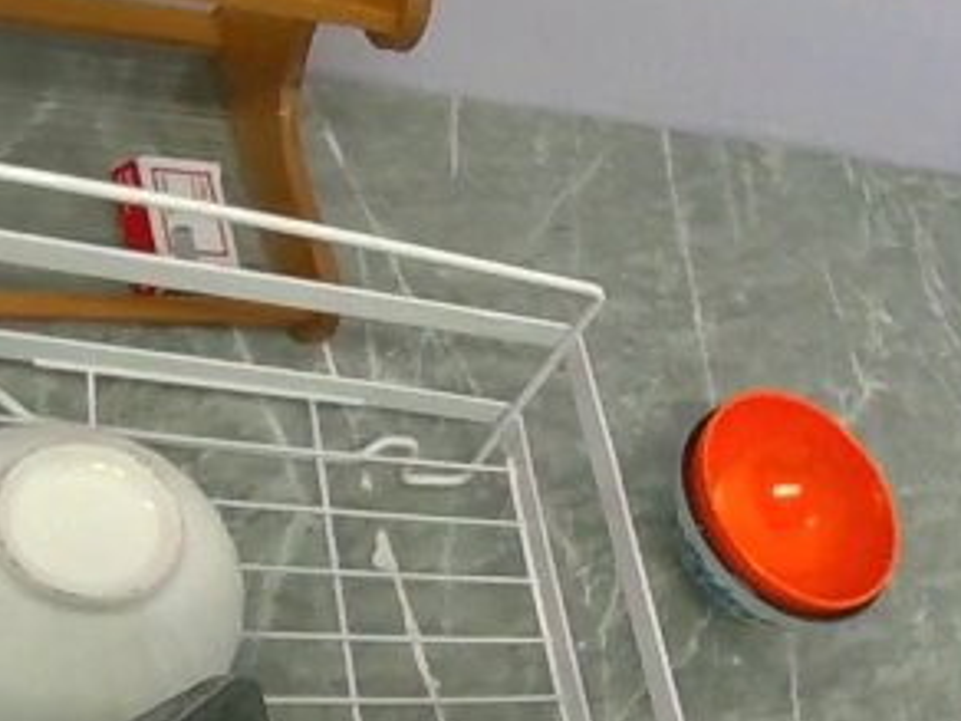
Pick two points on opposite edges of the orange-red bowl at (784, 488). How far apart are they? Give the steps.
Real size ≈ 11.5 cm
Opposite edges: (725, 403), (862, 608)
Size in pixels = sqrt((862 - 725)^2 + (608 - 403)^2) = 247 px
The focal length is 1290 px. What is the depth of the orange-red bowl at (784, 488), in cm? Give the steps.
Distance from the camera = focal length * real size / size in pixels = 1290 * 11.5 / 247 = 60.1 cm
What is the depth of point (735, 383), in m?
0.727
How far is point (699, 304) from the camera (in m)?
0.745
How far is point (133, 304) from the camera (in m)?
0.533
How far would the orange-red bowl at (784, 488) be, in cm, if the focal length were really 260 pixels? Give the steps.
Distance from the camera = focal length * real size / size in pixels = 260 * 11.5 / 247 = 12.1 cm
